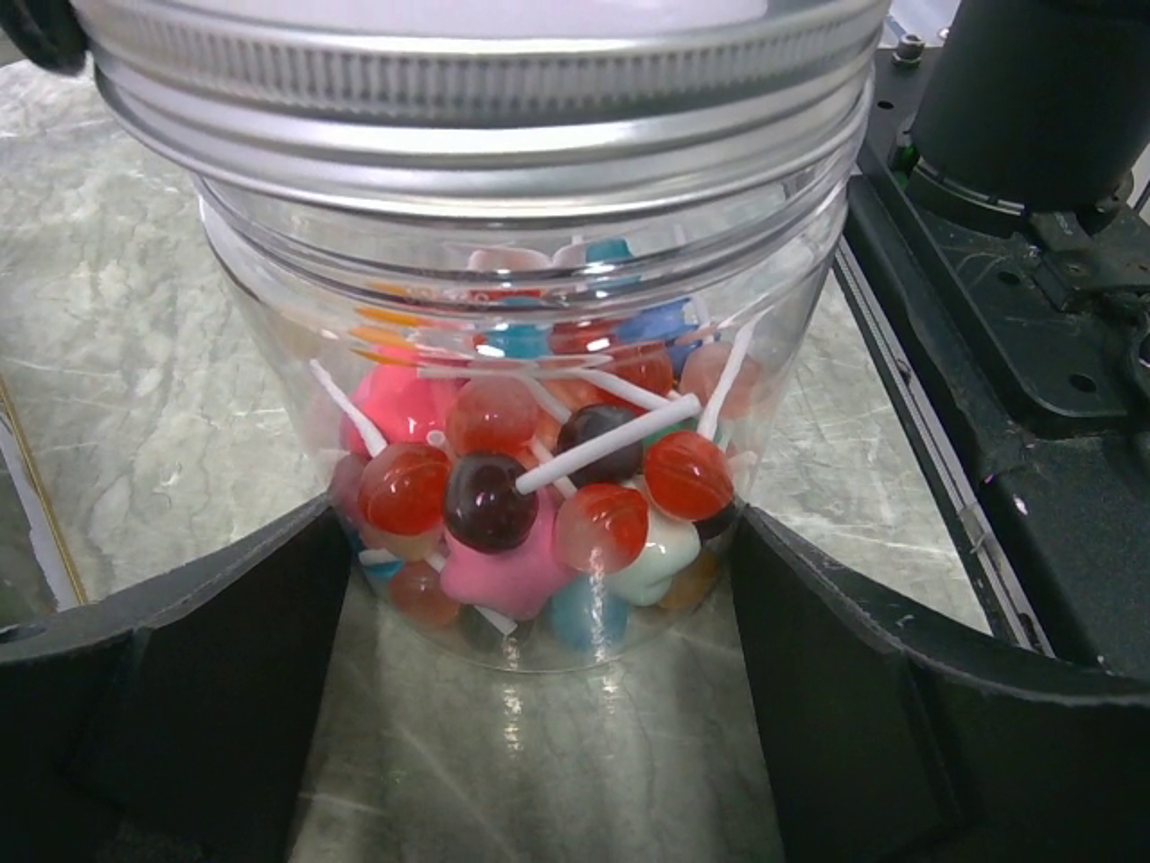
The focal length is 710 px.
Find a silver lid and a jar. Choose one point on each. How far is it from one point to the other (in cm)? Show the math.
Silver lid: pixel (414, 126), depth ~ 5.4 cm
Jar: pixel (525, 265), depth ~ 6.6 cm
Gap across the image ~ 1.1 cm
Depth gap = 6.6 - 5.4 = 1.2 cm
Distance = sqrt(gap across the image**2 + depth gap**2) = sqrt(1.1**2 + 1.2**2) = 1.6 cm
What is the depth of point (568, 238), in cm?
6.4
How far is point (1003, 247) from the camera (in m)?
0.204
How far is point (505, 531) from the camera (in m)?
0.099
